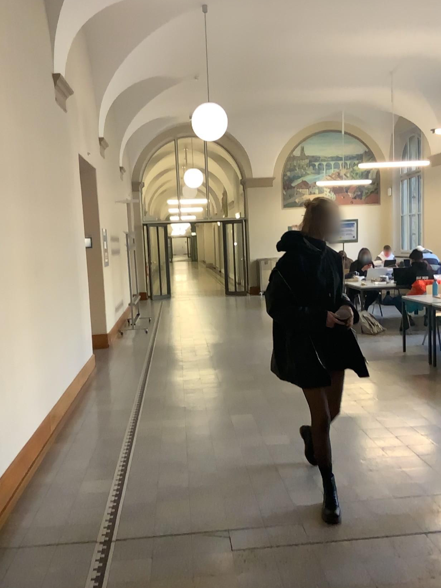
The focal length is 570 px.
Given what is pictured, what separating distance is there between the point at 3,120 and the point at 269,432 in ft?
9.73

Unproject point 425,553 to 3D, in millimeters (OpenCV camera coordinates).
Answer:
(982, 1245, 2733)

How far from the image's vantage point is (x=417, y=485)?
345 centimetres

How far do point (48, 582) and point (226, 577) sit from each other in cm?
82

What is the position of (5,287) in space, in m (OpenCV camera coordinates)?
(-1.34, -0.04, 3.58)

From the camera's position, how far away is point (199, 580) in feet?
8.51

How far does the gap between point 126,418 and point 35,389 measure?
0.98 meters

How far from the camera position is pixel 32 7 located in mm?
4617

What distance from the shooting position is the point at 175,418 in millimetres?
4888

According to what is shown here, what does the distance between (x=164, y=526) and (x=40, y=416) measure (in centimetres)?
170

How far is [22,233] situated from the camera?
13.3ft

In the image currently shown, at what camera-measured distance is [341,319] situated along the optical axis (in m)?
3.35

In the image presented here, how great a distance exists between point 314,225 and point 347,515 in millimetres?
1634

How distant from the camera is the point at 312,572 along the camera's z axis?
263cm

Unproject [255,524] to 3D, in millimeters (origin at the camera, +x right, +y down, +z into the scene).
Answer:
(191, 1240, 3078)

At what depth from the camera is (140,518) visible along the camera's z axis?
3.20m

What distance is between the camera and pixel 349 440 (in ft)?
13.9
